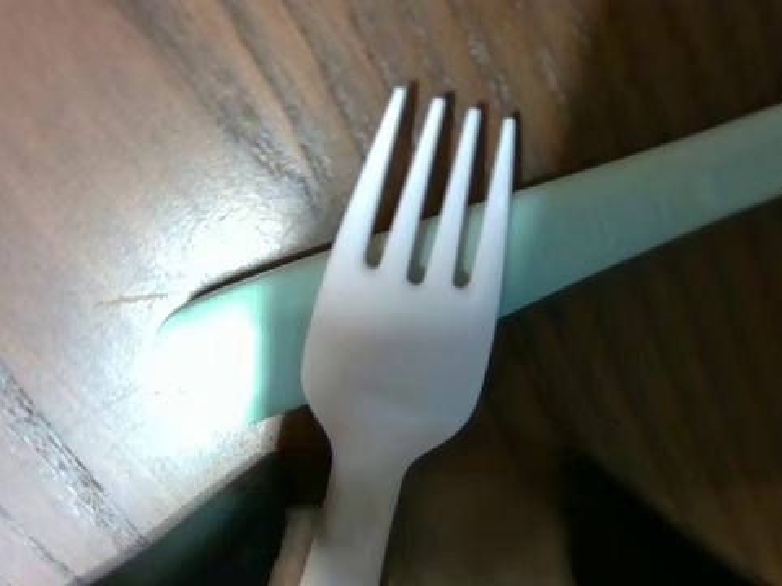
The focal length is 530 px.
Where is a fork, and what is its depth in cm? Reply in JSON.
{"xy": [403, 332], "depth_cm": 7.9}
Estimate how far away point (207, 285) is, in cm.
8.5
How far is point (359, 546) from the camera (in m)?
0.10
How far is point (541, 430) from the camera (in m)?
0.09
